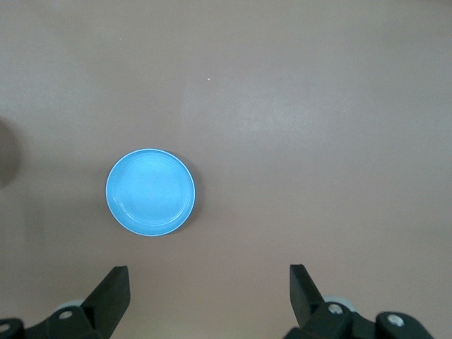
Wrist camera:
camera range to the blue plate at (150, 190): 621 mm
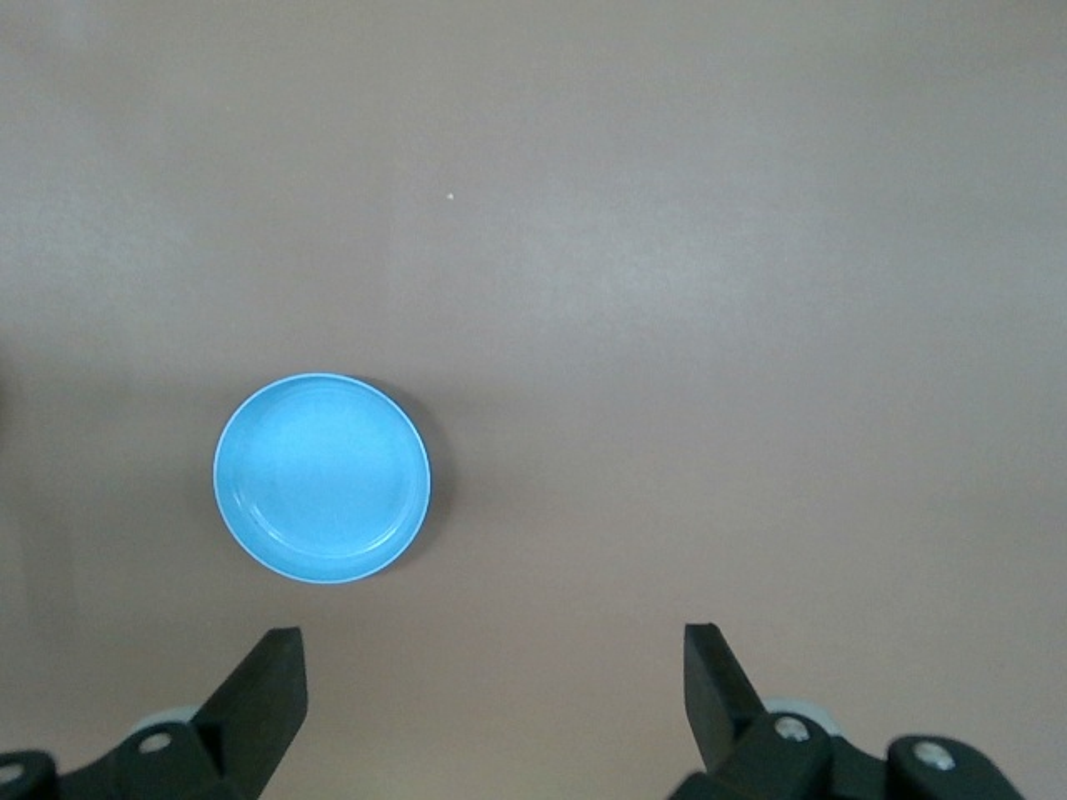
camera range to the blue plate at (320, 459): 603 mm
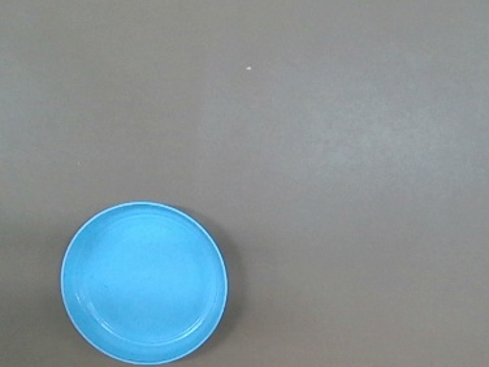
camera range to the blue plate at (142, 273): 612 mm
